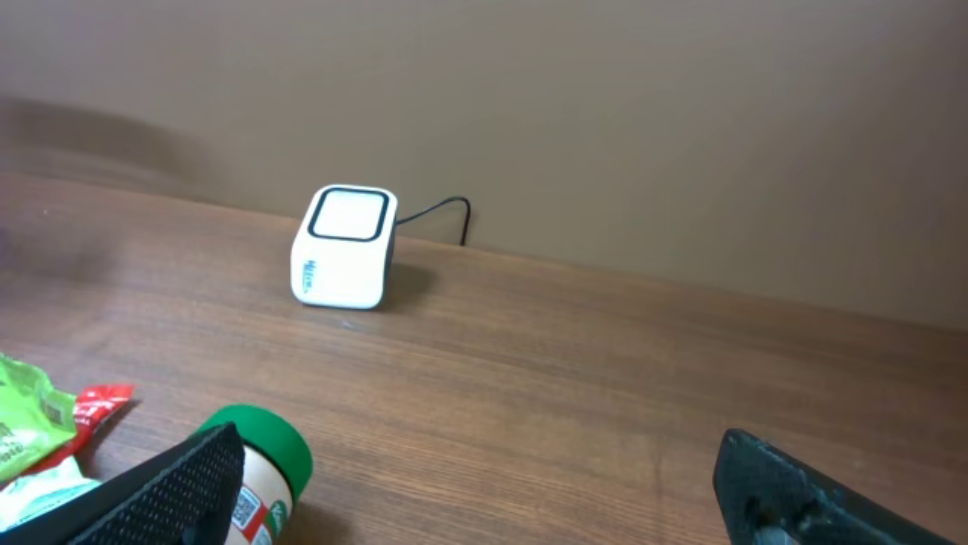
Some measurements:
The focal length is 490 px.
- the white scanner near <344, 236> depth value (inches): 18.7
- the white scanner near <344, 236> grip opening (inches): 3.7
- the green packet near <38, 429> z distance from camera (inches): 11.2
